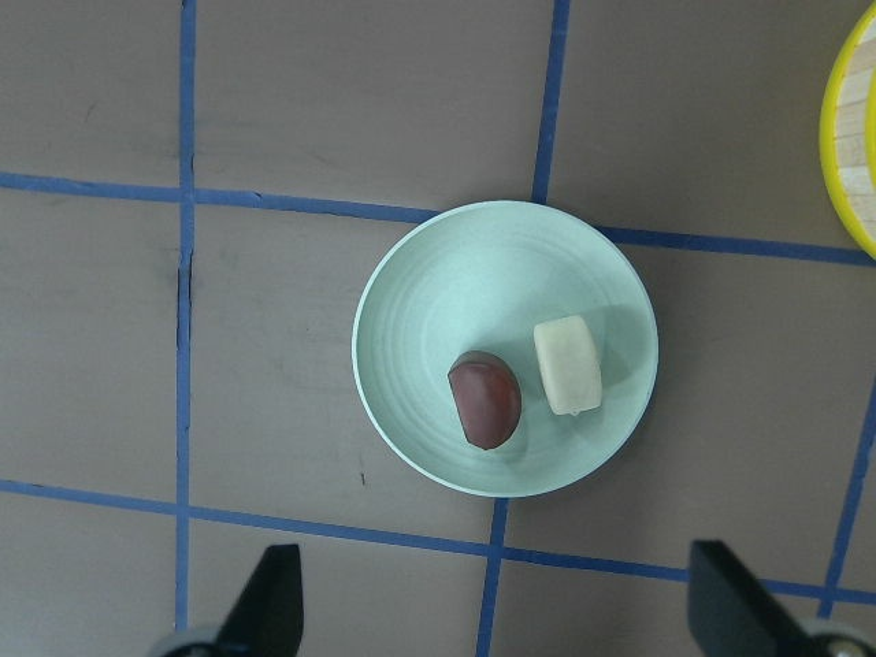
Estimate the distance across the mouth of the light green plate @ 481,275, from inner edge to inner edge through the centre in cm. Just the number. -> 19
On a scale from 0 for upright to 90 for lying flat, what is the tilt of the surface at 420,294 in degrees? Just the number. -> 83
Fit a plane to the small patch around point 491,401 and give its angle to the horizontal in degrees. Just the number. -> 10
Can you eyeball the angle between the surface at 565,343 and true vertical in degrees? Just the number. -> 57
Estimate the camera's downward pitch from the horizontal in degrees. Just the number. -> 78
